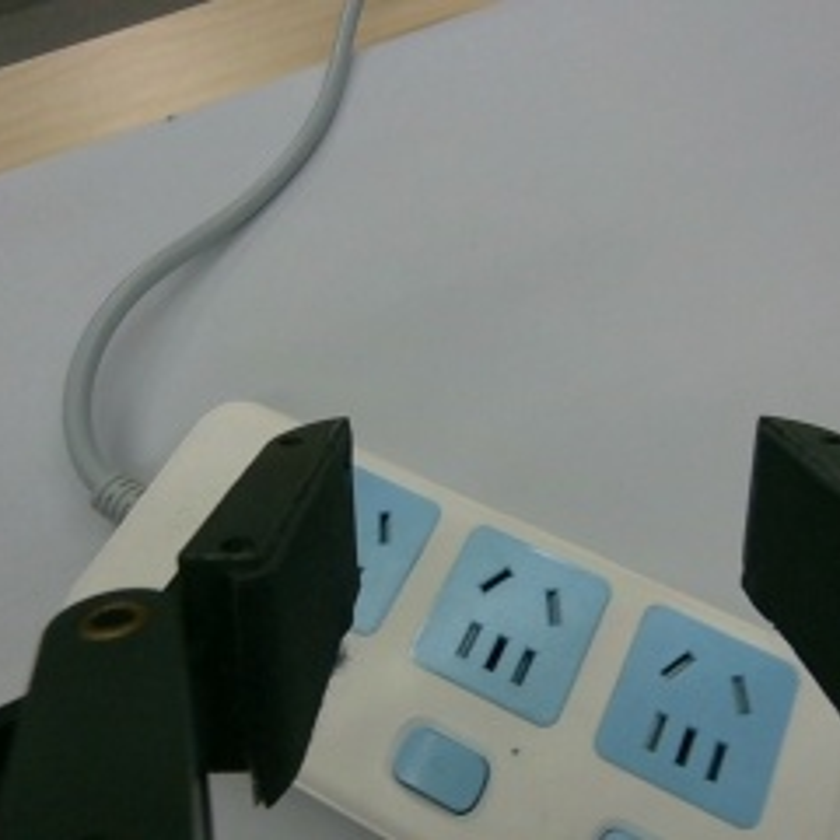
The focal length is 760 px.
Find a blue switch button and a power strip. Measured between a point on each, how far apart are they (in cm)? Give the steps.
Blue switch button: at (439, 764), depth ≈ 15.0 cm
Power strip: at (558, 705), depth ≈ 15.5 cm
Offset across the image ≈ 2.6 cm
Depth offset = 15.5 − 15.0 = 0.5 cm
Distance = √(offset across the image² + depth offset²) = √(2.6² + 0.5²) = 2.6 cm
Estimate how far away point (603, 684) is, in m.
0.157
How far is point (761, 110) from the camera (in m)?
0.289
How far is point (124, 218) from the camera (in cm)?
26.5
